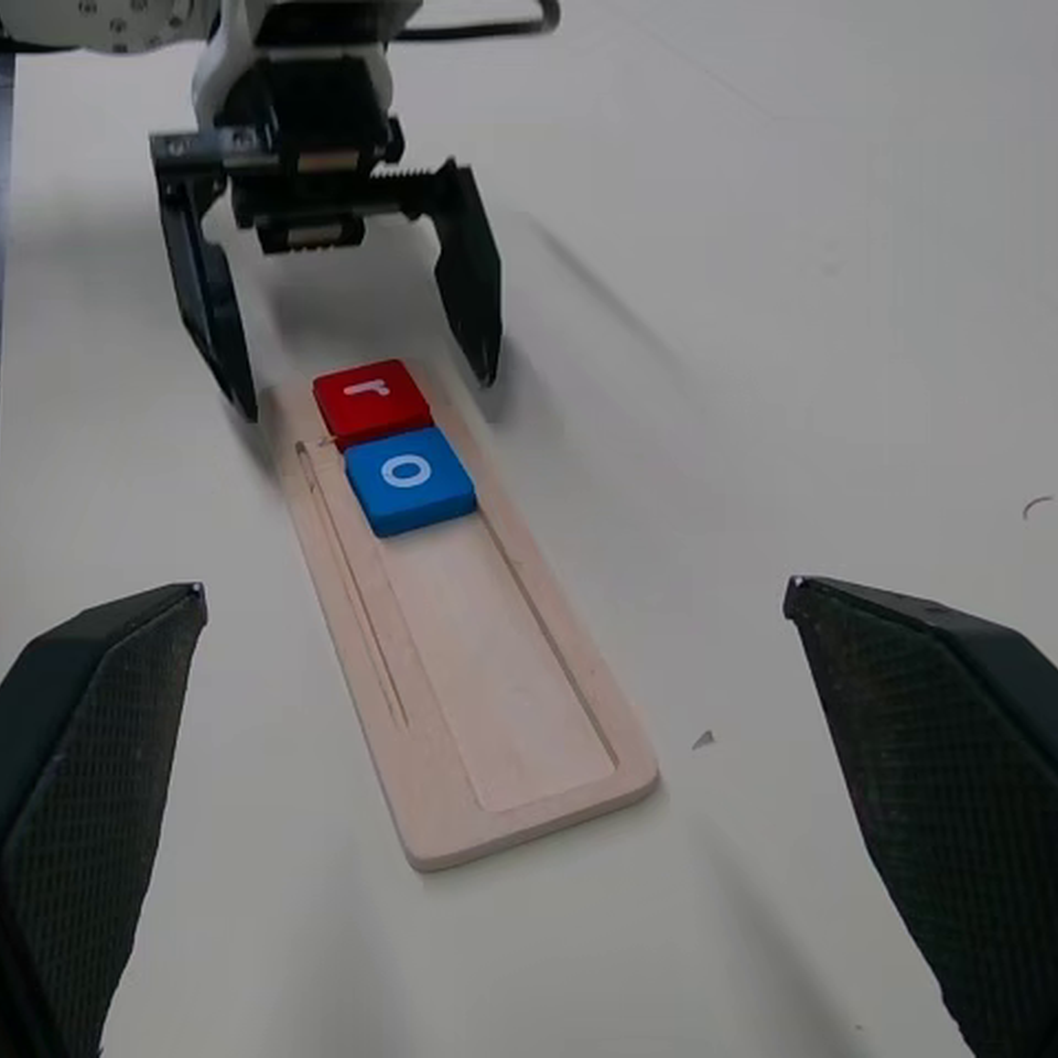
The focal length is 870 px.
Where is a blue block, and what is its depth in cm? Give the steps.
Pixel: (411, 479)
Endpoints: (358, 495), (462, 465)
Size in the image = sqrt((462 - 358)**2 + (495 - 465)**2) = 108 px
Physical size ~ 3.2 cm
Depth = focal length * physical size / size in the image = 870 * 3.2 / 108 = 25.8 cm
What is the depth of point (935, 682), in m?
0.075
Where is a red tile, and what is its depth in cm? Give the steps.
Pixel: (371, 402)
Endpoints: (323, 416), (416, 390)
Size in the image = sqrt((416 - 323)**2 + (416 - 390)**2) = 97 px
Physical size ~ 3.1 cm
Depth = focal length * physical size / size in the image = 870 * 3.1 / 97 = 27.8 cm
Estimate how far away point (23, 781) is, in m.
0.061
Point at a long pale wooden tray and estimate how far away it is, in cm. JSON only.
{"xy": [503, 737], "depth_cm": 21.0}
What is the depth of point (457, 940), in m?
0.181
